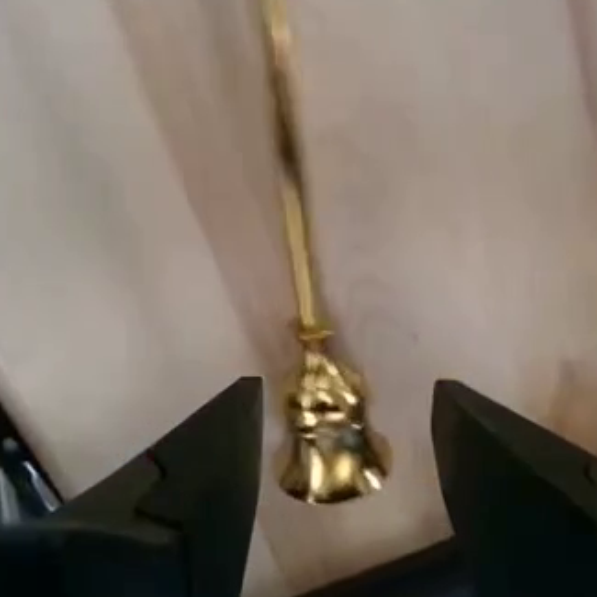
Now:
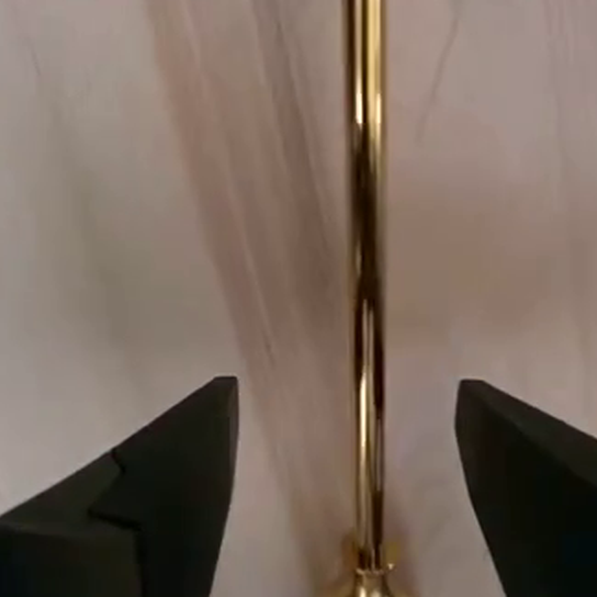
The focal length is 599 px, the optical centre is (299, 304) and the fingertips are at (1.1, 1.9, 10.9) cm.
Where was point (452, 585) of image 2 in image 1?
[387, 369]
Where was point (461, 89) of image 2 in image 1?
out of view
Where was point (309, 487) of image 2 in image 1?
[258, 305]
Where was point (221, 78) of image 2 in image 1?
out of view
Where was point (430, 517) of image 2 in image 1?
[362, 311]
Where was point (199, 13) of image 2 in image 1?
out of view
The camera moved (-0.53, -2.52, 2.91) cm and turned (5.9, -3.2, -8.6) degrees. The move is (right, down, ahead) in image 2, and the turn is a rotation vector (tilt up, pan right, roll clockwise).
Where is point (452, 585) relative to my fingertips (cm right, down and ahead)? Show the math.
Match in image 1: (387, 369)
Lens distortion: small
Without the rotation = (387, 369) rotated by (-5.9, 3.2, 8.6) degrees = (408, 448)
Shift in y = 448 − 585 = -137 px
Pixels from centre = 448 − 304 = 144 px
Depth = (focal length × move down − pixels from centre × move ahead) ÷ shift = (599 × (-2.52) − 144 × 2.91) ÷ (-137) = (-1509.48 − 419.04) ÷ (-137) = -1928.52 ÷ (-137) = 14.1 cm
Right of the camera = (x − centre x) × depth ÷ focal length = (452 − 299) × 14.1 ÷ 599 = 3.6 cm
Down from the camera = (y − centre y) × depth ÷ focal length = (585 − 304) × 14.1 ÷ 599 = 6.6 cm
Offset = (right, down, depth) − fingertips = (3.6, 6.6, 14.1) − (1.1, 1.9, 10.9) = (2.5, 4.7, 3.2) cm
Between the fingers? no
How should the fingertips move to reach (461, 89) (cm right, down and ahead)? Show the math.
Match in image 1: out of view, so can't triangulate
Depth by eye ≈ 11.1 cm
Right of the camera = (x − centre x) × depth ÷ focal length = (461 − 299) × 11.1 ÷ 599 = 3.0 cm
Down from the camera = (y − centre y) × depth ÷ focal length = (89 − 304) × 11.1 ÷ 599 = -4.0 cm
Offset = (right, down, depth) − fingertips = (3.0, -4.0, 11.1) − (1.1, 1.9, 10.9) = (1.9, -5.9, 0.2) cm
Between the fingers? no
